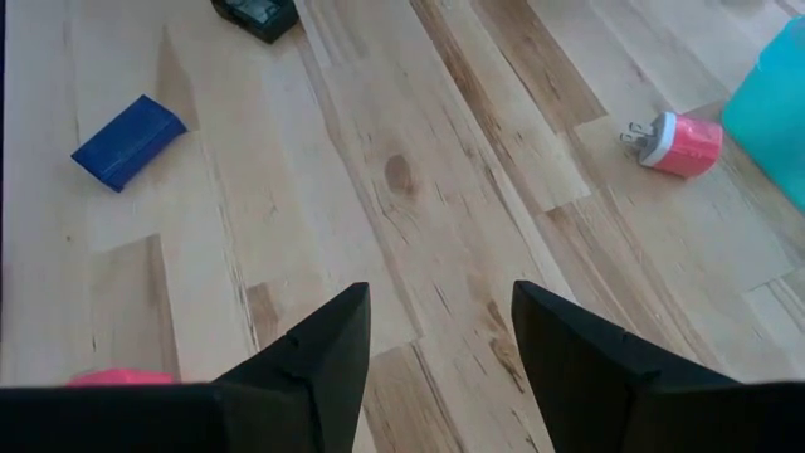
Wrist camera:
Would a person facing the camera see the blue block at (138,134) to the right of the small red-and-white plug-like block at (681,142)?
yes

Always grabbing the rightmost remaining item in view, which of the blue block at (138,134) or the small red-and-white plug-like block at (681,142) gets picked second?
the blue block

